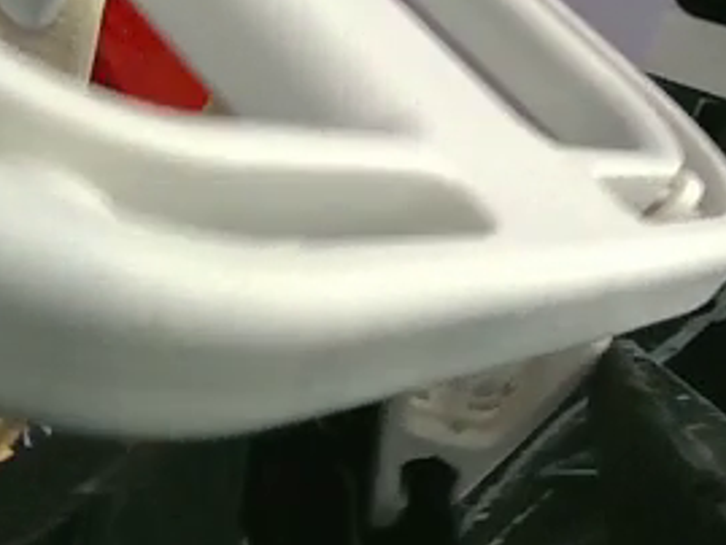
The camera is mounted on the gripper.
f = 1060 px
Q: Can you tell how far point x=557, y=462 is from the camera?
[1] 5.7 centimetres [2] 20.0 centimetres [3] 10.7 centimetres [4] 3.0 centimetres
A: 2
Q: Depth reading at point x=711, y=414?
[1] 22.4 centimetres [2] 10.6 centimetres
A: 2
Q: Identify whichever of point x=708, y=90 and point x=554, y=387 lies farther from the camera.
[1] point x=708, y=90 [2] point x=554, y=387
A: 1
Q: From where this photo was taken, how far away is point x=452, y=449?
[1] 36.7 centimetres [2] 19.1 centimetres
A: 2
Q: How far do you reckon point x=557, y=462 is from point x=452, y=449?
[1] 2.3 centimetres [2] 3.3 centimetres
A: 1
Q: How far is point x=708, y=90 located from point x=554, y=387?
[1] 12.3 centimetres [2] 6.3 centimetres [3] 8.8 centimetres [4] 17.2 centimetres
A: 3
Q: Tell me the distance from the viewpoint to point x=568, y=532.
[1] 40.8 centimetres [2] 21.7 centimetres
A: 2
